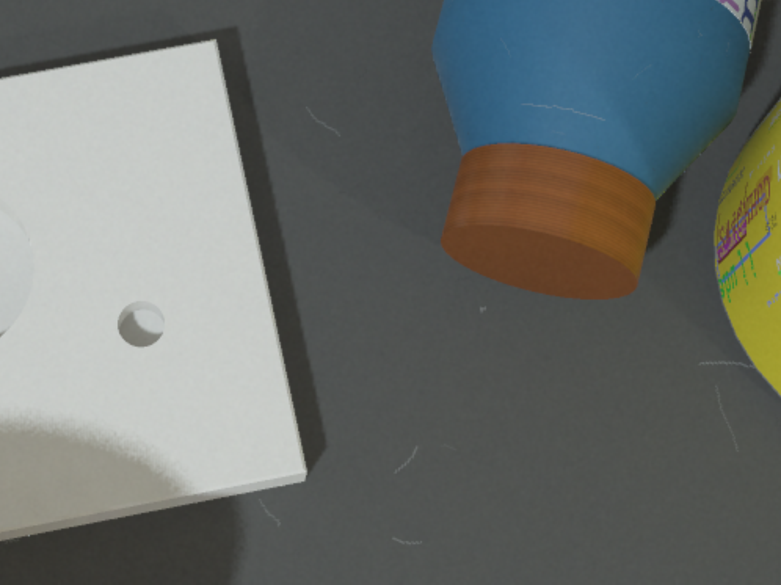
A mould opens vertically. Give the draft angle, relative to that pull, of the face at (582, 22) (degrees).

61

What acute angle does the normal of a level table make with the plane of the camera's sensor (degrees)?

74

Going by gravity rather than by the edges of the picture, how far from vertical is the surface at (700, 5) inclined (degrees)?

60

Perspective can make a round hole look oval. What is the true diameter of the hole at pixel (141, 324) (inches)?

0.3

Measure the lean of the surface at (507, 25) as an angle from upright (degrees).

43

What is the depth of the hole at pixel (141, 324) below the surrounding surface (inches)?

0.2

